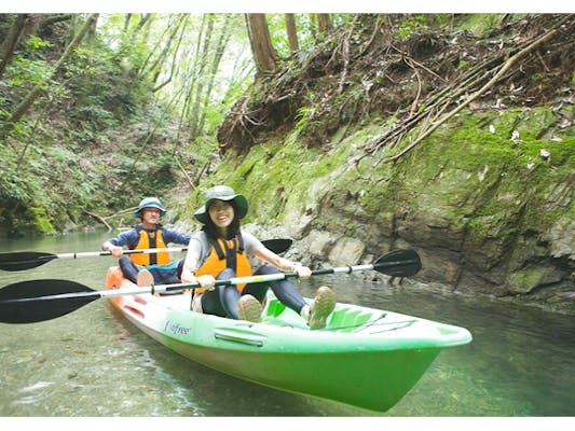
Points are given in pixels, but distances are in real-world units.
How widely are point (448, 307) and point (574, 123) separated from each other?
7.31 ft

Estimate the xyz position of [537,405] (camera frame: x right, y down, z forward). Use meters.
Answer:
(1.35, 1.03, 2.78)

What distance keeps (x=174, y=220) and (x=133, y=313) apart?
29.4 ft

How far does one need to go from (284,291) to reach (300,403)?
2.88 feet

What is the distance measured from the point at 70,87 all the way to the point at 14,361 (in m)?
17.4

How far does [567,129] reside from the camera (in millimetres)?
5040

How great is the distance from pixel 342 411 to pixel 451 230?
9.68 feet

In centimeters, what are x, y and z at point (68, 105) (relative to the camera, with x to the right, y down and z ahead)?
(-788, -398, 1886)

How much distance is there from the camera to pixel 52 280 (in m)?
3.55

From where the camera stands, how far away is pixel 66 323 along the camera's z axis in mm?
4897

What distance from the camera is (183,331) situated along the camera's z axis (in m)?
3.56

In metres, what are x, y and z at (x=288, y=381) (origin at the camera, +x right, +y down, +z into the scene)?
(0.01, 0.91, 2.85)

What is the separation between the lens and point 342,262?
20.8 feet

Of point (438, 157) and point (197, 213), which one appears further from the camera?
point (438, 157)

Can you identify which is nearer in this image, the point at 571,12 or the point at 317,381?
the point at 317,381

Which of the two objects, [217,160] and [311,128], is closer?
[311,128]

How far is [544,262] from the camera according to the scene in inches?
180

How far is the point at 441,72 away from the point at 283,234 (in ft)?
10.3

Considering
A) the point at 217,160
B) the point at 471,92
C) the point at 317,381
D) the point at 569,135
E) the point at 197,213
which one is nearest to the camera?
the point at 317,381

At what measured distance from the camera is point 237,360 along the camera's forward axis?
122 inches

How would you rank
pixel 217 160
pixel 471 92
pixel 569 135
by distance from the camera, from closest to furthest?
pixel 569 135
pixel 471 92
pixel 217 160

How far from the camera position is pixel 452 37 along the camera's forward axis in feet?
24.7

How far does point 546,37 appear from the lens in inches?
224
